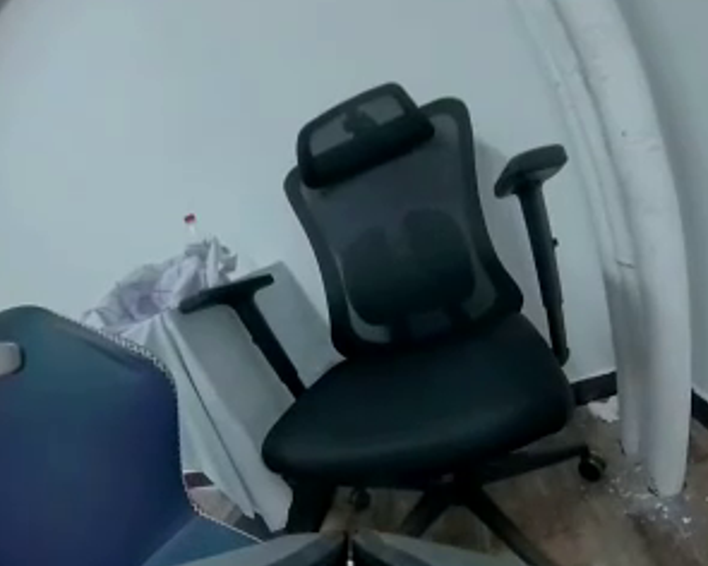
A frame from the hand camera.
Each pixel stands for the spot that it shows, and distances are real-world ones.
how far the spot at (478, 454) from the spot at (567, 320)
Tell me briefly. approx 28.9 inches
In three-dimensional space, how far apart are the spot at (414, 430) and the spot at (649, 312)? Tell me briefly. Somewhere around 18.2 inches.
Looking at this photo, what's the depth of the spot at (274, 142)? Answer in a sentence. I'd estimate 41.8 inches.
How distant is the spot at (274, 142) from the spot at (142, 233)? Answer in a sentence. It's about 22.6 inches.
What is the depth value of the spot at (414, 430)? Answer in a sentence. I'd estimate 18.4 inches.
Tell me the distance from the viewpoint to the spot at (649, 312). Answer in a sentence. Its depth is about 20.8 inches.
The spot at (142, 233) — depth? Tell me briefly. 47.1 inches or so.
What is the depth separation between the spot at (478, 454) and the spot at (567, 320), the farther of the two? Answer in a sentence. The spot at (567, 320) is farther by 21.9 inches.
